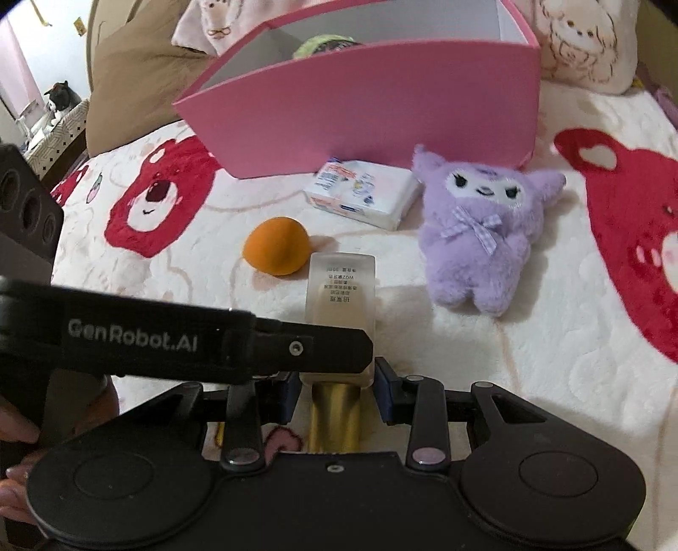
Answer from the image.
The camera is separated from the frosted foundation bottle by 0.134m.
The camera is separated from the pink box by 0.184m.
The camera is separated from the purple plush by 0.146m.
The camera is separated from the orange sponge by 0.195m.
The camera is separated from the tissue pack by 0.208m.
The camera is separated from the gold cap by 0.117m.
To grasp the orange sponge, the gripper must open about 0.041m.
